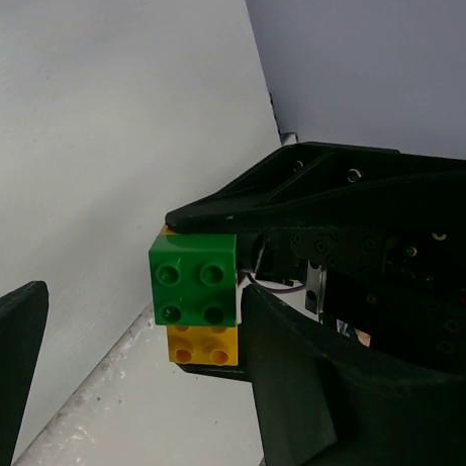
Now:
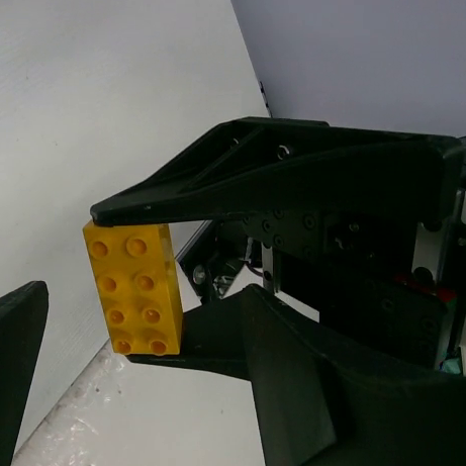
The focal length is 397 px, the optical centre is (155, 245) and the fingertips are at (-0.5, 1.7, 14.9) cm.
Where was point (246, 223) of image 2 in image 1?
[295, 243]
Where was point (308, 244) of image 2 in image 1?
[366, 264]
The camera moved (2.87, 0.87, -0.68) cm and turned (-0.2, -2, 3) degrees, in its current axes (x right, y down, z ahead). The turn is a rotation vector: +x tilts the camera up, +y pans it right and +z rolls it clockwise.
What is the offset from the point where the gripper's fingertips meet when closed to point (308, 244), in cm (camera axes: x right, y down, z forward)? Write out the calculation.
Match in image 1: (366, 264)
Lens distortion: small
Corrected for the turn = (366, 264) rotated by (0.2, 2, -3) degrees = (385, 251)
Disparity in x = 385 − 308 = 77 px
Pixels from centre = 385 − 155 = 230 px
Depth = (focal length × move right − pixels from centre × move ahead) / disparity = (397 × 2.87 − 230 × (-0.68)) / 77 = (1139.39 − (-156.4)) / 77 = 1295.79 / 77 = 16.8 cm
Right of the camera = (x − centre x) × depth / focal length = (308 − 155) × 16.8 / 397 = 6.5 cm
Down from the camera = (y − centre y) × depth / focal length = (244 − 245) × 16.8 / 397 = 0.0 cm
From the fingertips = (right, down, depth) − fingertips = (6.5, 0.0, 16.8) − (-0.5, 1.7, 14.9) = (7.0, -1.7, 1.9) cm
Would closing now pinch that exact spot? no
